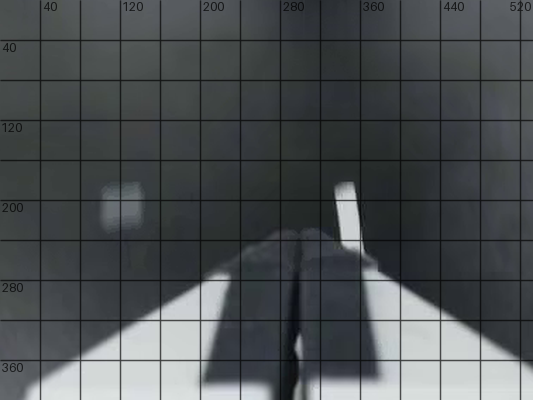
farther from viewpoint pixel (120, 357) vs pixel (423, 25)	pixel (423, 25)
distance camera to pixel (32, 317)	0.392 m
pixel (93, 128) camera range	0.468 m
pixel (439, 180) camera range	0.406 m
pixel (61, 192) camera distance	0.440 m
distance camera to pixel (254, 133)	0.447 m
